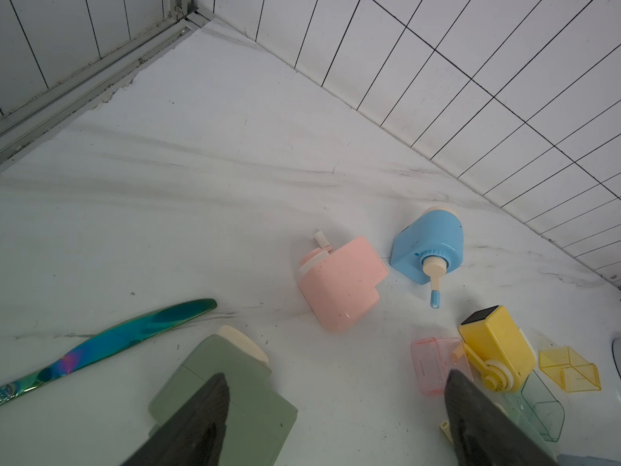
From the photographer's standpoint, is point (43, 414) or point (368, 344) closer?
point (43, 414)

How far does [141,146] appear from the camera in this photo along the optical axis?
0.279 meters

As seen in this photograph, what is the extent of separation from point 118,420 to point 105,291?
0.088 metres

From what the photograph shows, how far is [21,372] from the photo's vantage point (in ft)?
0.591

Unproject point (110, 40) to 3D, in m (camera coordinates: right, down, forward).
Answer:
(-0.251, -0.227, 0.348)

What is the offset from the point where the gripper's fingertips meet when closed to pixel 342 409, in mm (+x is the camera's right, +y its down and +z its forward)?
(24, 106, 152)

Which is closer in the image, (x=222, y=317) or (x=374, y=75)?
(x=222, y=317)

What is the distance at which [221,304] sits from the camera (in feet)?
0.802

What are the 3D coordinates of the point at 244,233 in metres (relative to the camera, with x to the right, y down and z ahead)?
(-0.069, 0.001, 0.284)

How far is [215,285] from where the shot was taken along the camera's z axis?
0.819ft

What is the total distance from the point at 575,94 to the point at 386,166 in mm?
303

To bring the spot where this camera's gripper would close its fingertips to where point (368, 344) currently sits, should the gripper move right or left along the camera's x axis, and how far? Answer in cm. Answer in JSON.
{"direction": "right", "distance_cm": 5.9}

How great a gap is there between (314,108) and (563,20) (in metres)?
0.353

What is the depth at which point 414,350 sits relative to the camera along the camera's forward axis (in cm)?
30.1

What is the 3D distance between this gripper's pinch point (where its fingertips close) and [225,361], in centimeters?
11.1

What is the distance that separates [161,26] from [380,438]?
576mm

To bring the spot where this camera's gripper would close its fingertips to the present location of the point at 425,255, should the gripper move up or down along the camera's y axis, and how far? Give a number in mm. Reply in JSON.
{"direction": "up", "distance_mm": 27}

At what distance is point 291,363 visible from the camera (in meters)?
0.246

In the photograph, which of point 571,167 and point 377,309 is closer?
point 377,309

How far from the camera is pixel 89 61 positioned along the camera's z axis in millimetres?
332

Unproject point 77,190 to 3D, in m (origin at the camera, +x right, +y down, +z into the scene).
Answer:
(-0.200, -0.034, 0.238)

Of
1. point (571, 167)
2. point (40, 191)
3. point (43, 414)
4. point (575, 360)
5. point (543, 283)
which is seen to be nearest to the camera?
point (43, 414)

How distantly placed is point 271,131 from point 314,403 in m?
0.311

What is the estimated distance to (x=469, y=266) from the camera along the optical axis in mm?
420

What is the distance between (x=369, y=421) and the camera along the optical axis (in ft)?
0.827

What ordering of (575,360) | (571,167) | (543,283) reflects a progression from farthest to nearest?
(543,283) → (571,167) → (575,360)

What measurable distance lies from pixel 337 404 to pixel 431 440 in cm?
11.6
